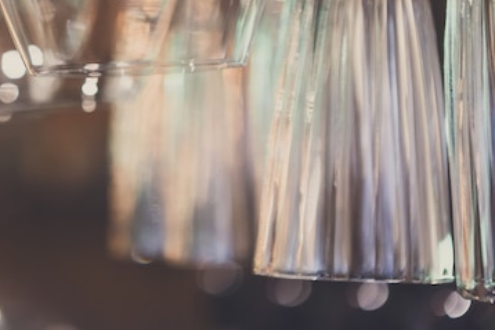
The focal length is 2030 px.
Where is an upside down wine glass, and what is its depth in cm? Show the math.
Pixel: (183, 171)
Edge pixels: (180, 265), (185, 72)
Size in the image = √((185 - 180)² + (265 - 72)²) = 193 px
Real size ≈ 7.0 cm
Distance from the camera = focal length × real size / size in the image = 2030 × 7.0 / 193 = 73.6 cm
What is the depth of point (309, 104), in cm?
54.3
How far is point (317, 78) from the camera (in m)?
0.543
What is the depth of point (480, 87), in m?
0.504
